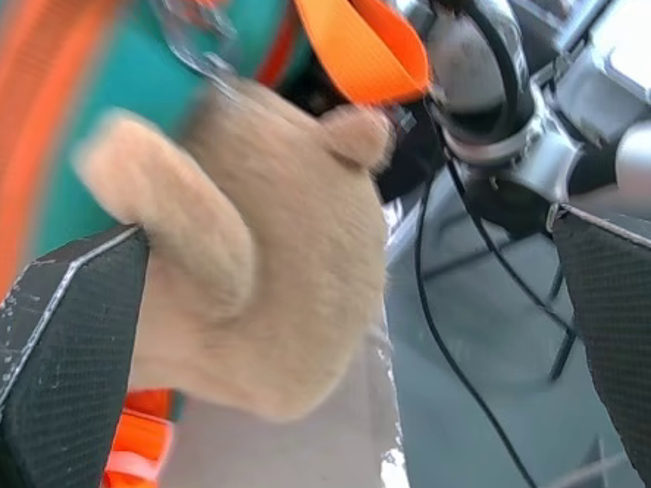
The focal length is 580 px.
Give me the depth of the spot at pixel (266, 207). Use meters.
0.123 meters

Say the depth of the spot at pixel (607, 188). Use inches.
13.2 inches

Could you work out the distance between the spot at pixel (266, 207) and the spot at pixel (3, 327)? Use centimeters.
6.6 centimeters

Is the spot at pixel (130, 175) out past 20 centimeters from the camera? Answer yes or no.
no

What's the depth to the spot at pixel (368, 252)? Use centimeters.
13.5 centimeters

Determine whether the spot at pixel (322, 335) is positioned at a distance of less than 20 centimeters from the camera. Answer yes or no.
yes

